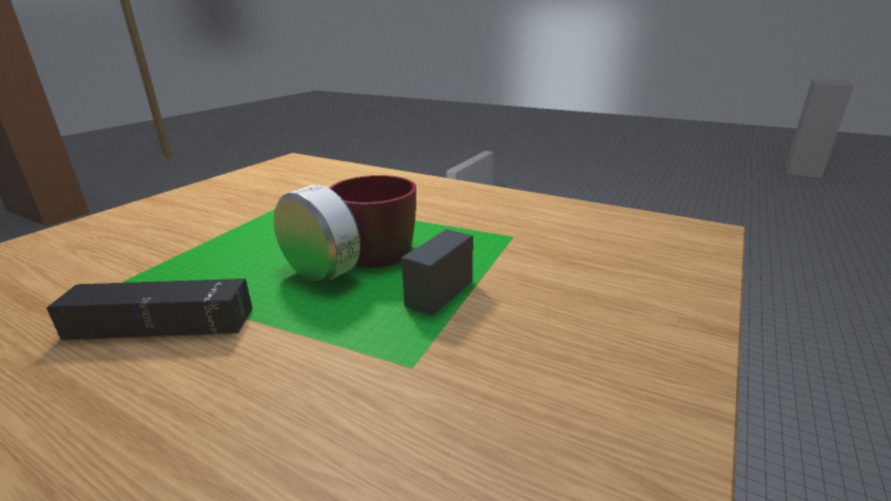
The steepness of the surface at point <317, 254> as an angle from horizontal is 90°.
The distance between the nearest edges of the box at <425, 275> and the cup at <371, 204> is 1.7 inches.
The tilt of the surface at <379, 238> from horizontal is 82°.
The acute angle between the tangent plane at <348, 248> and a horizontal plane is 87°.
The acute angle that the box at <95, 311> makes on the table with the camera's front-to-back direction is 88°.
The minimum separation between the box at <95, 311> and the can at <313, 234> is 2.2 inches.
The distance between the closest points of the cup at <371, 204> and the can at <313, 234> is 0.2 inches.
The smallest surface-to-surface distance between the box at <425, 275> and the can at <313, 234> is 2.2 inches.
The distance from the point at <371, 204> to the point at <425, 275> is 3.7 inches.
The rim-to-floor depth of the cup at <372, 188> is 2.6 inches.
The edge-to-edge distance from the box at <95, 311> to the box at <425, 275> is 5.0 inches.
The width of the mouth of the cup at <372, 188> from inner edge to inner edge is 3.1 inches.
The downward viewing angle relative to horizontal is 26°.
